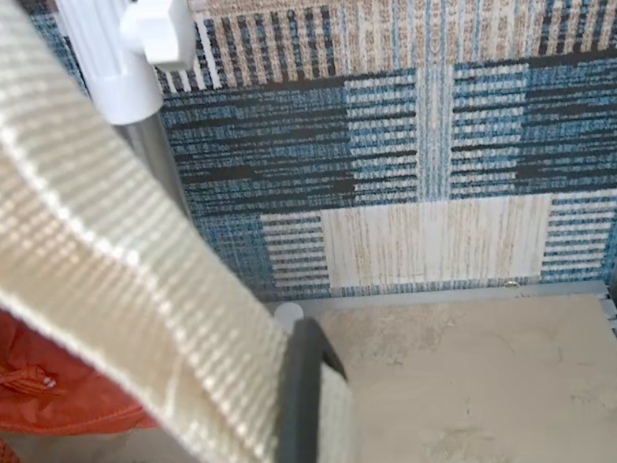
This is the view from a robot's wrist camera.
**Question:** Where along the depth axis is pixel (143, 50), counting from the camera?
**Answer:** It's about 8.5 inches away.

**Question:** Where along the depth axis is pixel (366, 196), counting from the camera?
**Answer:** It's about 23.1 inches away.

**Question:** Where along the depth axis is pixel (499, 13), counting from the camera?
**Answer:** It's about 18.2 inches away.

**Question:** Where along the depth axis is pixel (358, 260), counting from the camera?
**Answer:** It's about 25.0 inches away.

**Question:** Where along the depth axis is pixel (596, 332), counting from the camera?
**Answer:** It's about 21.4 inches away.

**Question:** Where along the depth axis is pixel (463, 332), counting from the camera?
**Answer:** It's about 22.5 inches away.

